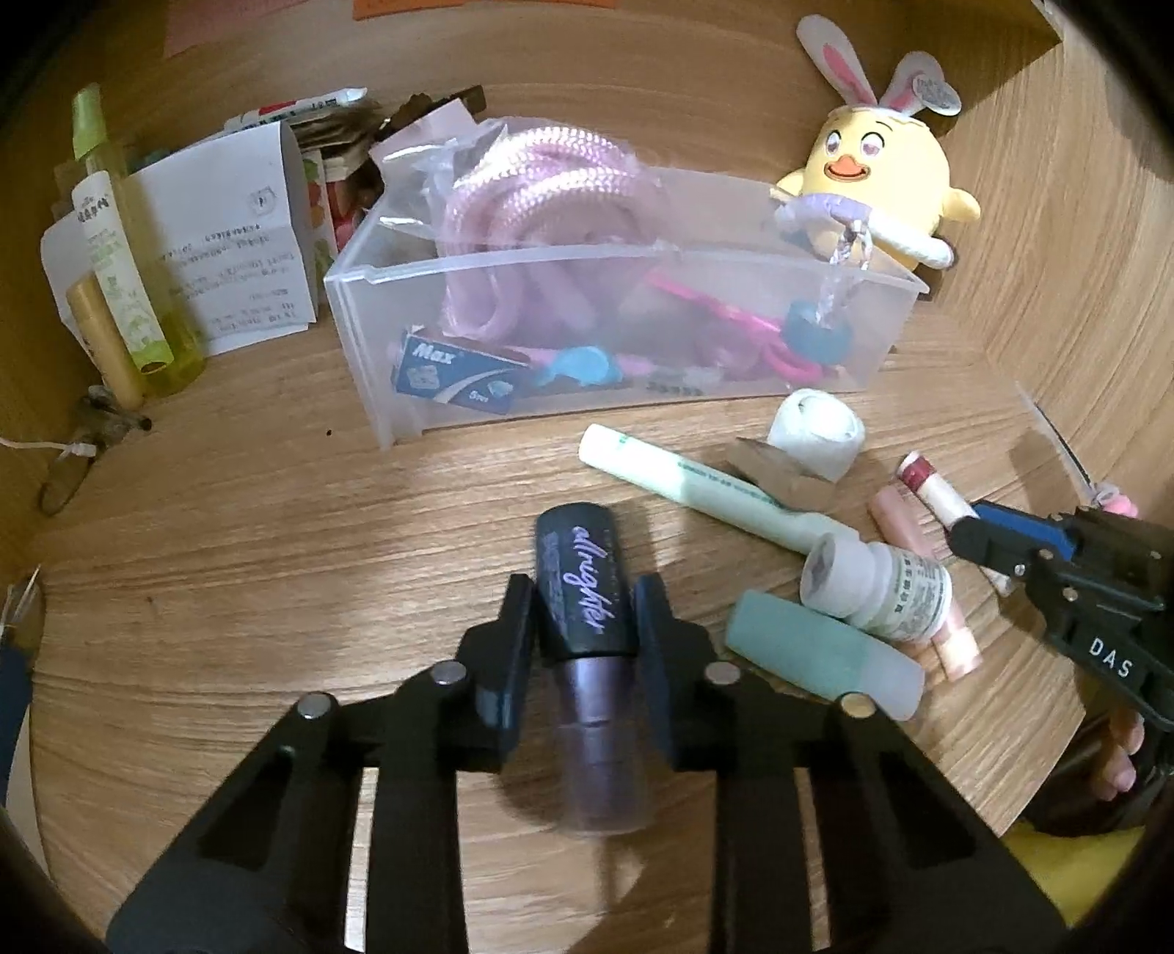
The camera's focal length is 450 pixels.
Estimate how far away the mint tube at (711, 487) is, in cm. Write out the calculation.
Real span ≈ 1.6 cm
Edges: (701, 513), (719, 471)
Span in pixels = √((719 - 701)² + (513 - 471)²) = 46 px
Distance = focal length × real span / span in pixels = 450 × 1.6 / 46 = 15.7 cm
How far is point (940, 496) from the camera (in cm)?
15.2
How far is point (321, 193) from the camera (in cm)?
20.1
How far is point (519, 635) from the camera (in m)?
0.092
